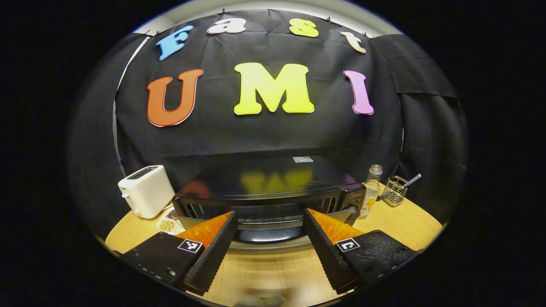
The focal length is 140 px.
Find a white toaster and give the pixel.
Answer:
(145, 192)

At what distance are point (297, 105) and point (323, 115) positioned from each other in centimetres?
12.6

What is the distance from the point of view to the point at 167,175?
477mm

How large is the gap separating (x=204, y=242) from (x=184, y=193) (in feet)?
0.460

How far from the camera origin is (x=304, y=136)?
547mm

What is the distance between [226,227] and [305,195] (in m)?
0.116

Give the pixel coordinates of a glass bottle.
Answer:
(372, 188)

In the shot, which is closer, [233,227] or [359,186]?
[233,227]

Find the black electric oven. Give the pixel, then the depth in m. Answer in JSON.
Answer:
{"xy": [273, 183], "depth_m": 0.221}

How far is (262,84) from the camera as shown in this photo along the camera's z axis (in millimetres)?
481

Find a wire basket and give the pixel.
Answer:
[395,191]

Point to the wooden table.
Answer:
(409, 221)

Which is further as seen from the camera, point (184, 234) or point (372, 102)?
point (372, 102)

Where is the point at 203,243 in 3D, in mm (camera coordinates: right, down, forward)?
(-50, 74, 71)

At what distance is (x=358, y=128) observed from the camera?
0.572 meters

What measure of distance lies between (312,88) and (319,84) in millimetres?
53

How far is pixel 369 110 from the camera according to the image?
0.552 metres

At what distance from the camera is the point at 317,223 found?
10.8cm

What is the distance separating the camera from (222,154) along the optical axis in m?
0.512

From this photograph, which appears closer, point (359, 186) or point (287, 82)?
point (359, 186)

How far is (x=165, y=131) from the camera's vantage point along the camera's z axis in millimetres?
446

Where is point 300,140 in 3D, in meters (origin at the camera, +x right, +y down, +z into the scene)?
(0.118, -0.072, 0.549)
